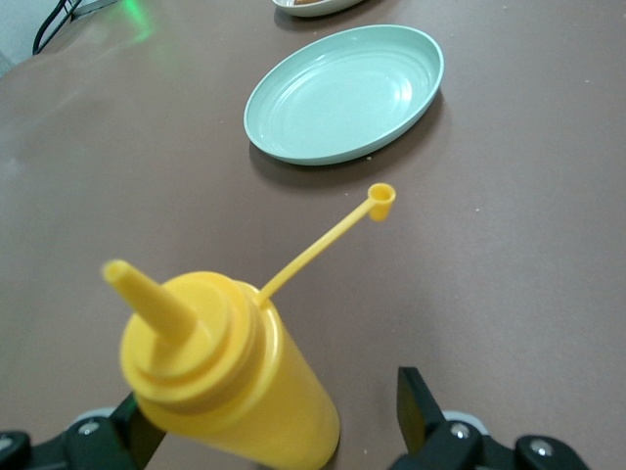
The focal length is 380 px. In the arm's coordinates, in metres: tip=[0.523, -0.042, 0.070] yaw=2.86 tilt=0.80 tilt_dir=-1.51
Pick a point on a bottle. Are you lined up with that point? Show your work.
Bottle: pixel (230, 377)
Going straight down, the gripper lands at: (290, 374)
Gap right in the image ≈ 0.015 m, ignoring height (the point only appears left of the landing spot because of the viewpoint)
Gap up in the image ≈ -0.022 m
Image right, in the arm's axes = (cos(yaw), sin(yaw)) = (cos(2.86), sin(2.86)) = (-0.961, 0.278)
Image up, in the arm's axes = (-sin(yaw), cos(yaw)) = (-0.278, -0.961)
Move = gap right × image right + gap up × image up = 0.015 × (-0.961, 0.278) + (-0.022) × (-0.278, -0.961) = (-0.008, 0.025) m
Target = tip + move = (0.523, -0.042) + (-0.008, 0.025) = (0.515, -0.017) m
Distance to move = √((-0.008)² + 0.025²) = 0.026 m
Lined up (within 0.02 m)? 0.026 ≥ 0.02, so no
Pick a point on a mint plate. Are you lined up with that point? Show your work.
Mint plate: pixel (347, 93)
Going straight down, the gripper lands at: (290, 374)
Gap right in the image ≈ 0.026 m
Gap up in the image ≈ 0.297 m
Image right, in the arm's axes = (cos(yaw), sin(yaw)) = (cos(2.86), sin(2.86)) = (-0.961, 0.278)
Image up, in the arm's axes = (-sin(yaw), cos(yaw)) = (-0.278, -0.961)
Move = gap right × image right + gap up × image up = 0.026 × (-0.961, 0.278) + 0.297 × (-0.278, -0.961) = (-0.108, -0.278) m
Target = tip + move = (0.523, -0.042) + (-0.108, -0.278) = (0.415, -0.320) m
Distance to move = √((-0.108)² + (-0.278)²) = 0.298 m
Lined up (within 0.02 m)? 0.298 ≥ 0.02, so no
